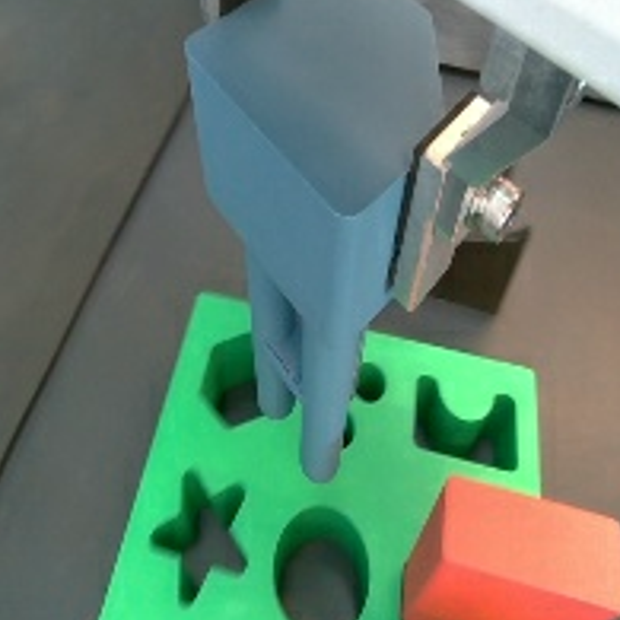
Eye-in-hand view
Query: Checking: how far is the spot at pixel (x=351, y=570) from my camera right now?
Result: around 12.4 inches
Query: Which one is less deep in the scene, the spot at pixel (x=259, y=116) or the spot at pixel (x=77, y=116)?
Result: the spot at pixel (x=259, y=116)
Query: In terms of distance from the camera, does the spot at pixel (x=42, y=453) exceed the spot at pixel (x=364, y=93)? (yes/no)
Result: yes
